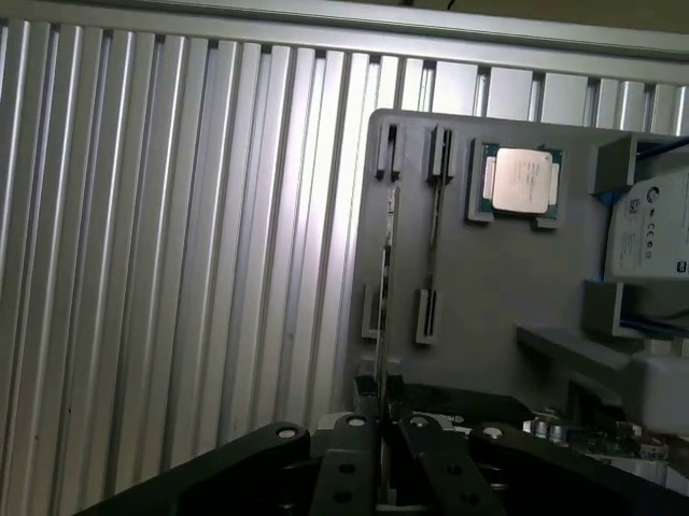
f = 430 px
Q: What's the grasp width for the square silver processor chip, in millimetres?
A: 48 mm
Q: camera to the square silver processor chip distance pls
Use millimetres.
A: 280 mm
